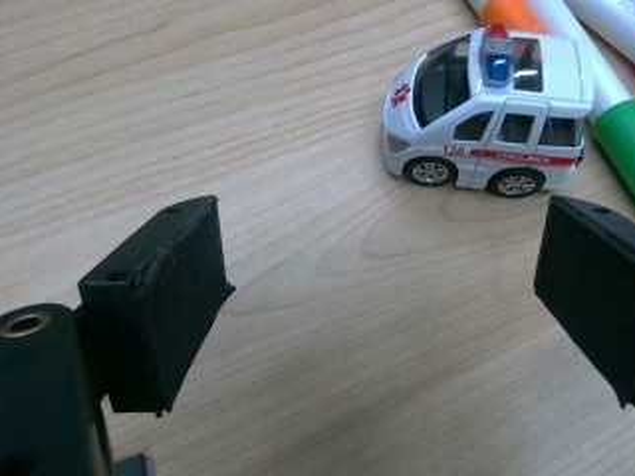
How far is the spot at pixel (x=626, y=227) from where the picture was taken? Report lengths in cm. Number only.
7.9
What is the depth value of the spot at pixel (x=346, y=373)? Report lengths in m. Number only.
0.123
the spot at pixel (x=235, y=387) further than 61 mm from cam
yes
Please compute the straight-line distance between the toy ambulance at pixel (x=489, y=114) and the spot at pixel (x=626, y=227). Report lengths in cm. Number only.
5.2
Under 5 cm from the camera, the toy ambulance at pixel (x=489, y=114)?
no
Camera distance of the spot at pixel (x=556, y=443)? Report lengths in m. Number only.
0.111
